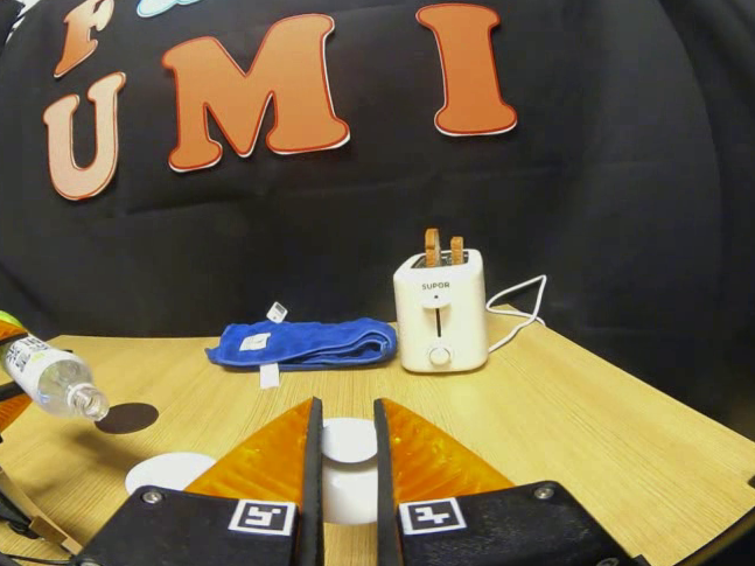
Question: How much distance lies between the folded blue towel at pixel [305, 342] and the dark round coaster at pixel [127, 417], point to point?
A) 188 mm
B) 468 mm
C) 297 mm
Answer: C

Question: what is distance of the folded blue towel at pixel [305, 342] to the camera
A) 554 mm
B) 276 mm
Answer: A

Question: Not the length, the width: how wide is the cream toaster at pixel [441, 311]?
A) 113 mm
B) 71 mm
C) 288 mm
D) 180 mm
Answer: A

Question: What distance separates the cream toaster at pixel [441, 311] from the camera?
A) 91 mm
B) 42 mm
C) 196 mm
D) 421 mm
Answer: D

